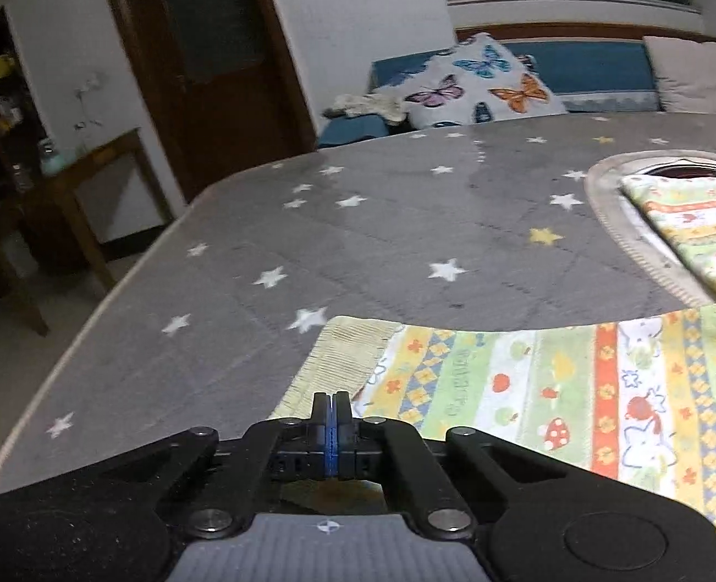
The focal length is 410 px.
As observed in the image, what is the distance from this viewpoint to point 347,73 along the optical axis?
69.21 inches

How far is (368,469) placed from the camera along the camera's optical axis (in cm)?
10.2

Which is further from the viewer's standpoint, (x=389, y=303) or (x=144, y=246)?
(x=144, y=246)

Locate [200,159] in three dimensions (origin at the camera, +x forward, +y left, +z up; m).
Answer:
(2.124, 0.884, 0.758)

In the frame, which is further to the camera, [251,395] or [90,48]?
[90,48]

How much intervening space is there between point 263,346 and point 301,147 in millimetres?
2013

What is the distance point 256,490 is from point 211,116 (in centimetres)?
232.2

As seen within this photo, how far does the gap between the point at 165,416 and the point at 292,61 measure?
6.366 feet

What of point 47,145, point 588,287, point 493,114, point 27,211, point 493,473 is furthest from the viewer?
point 47,145

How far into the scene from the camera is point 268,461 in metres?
0.085

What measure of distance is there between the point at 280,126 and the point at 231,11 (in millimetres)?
736

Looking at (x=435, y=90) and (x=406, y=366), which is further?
(x=435, y=90)

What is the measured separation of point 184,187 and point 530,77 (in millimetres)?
1886

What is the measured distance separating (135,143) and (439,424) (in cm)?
235.2

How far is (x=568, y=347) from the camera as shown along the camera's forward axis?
0.529 ft

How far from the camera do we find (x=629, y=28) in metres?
1.610

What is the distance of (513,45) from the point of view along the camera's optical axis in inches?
58.90

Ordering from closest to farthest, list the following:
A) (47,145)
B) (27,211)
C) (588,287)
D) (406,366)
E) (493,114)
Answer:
(406,366), (588,287), (493,114), (27,211), (47,145)

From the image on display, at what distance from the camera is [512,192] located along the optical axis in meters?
0.314

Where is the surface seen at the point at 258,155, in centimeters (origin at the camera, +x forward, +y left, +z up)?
(210.8, 53.8, 74.6)

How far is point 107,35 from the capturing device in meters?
1.606

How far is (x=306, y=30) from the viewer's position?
5.388ft

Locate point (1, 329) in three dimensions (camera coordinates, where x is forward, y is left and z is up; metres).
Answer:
(2.189, 2.668, -0.273)
